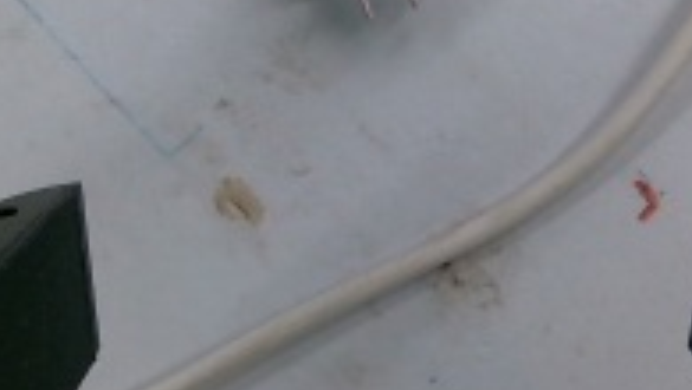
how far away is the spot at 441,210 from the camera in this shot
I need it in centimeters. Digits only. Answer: 21.8
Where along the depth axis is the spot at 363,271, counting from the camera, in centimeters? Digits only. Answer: 21.8
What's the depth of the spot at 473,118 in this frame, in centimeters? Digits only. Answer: 21.9
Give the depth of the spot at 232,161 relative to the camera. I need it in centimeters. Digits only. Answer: 22.4
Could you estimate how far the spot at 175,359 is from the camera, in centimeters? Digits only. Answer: 22.1
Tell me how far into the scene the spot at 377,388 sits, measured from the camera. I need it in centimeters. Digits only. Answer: 21.6
